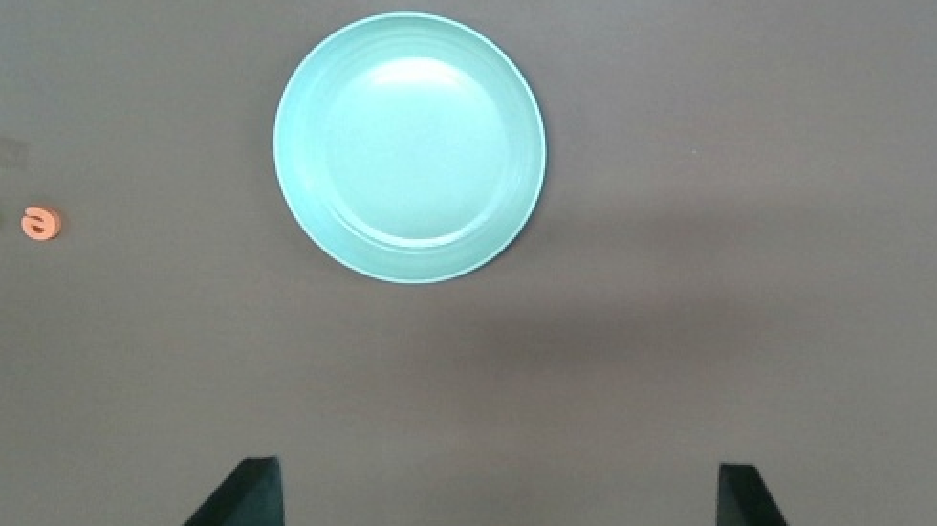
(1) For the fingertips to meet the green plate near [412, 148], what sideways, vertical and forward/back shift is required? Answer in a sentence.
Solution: The TCP reaches the green plate near [412, 148] after a tool-frame translation of 9.4 centimetres to the left, 6.0 centimetres up and 40.7 centimetres forward.
